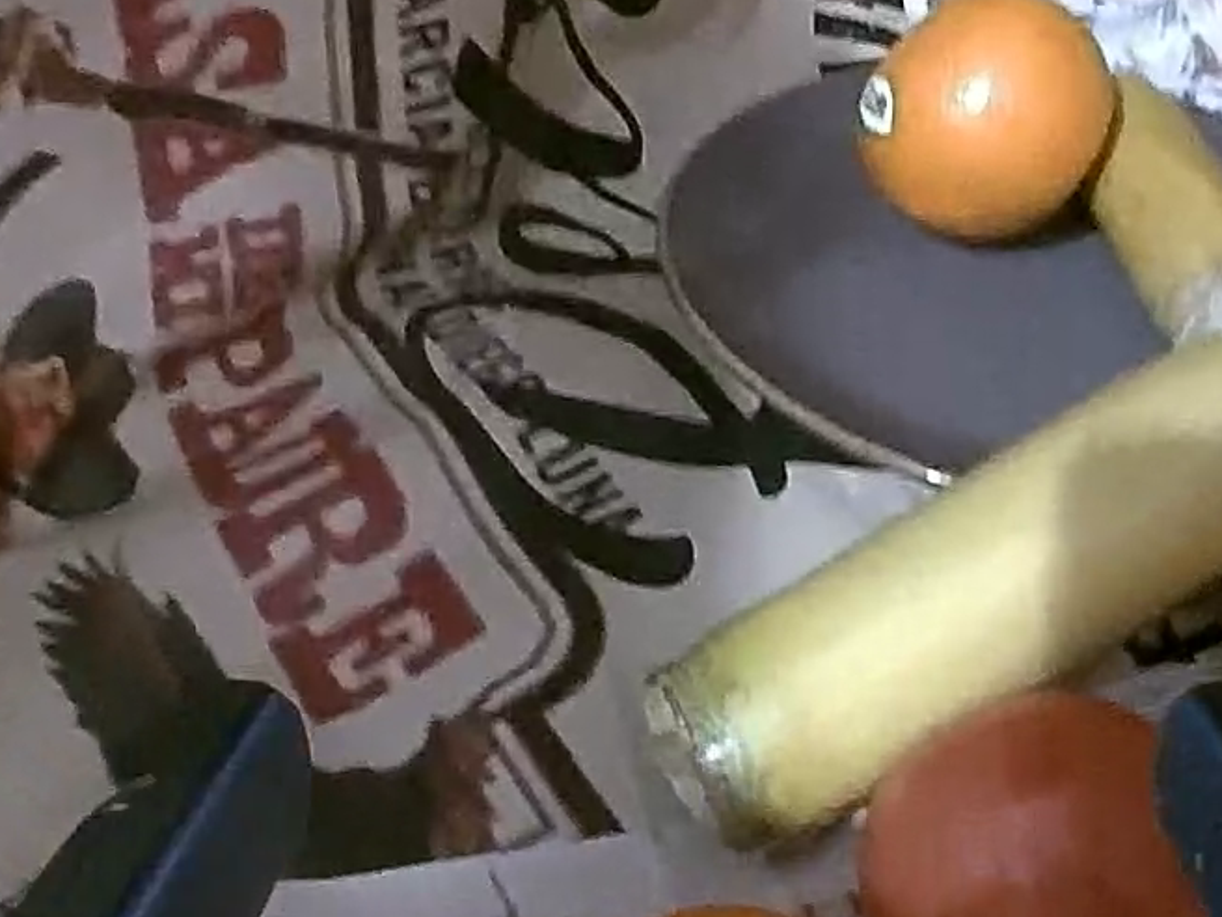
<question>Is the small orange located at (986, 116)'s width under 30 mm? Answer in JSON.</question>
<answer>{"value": false}</answer>
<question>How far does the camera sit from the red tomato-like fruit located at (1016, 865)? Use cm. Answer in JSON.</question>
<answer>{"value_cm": 13.0}</answer>
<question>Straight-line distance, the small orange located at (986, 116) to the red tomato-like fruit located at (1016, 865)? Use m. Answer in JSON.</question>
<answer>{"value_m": 0.178}</answer>
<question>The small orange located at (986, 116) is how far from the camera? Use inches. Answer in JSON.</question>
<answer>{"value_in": 10.2}</answer>
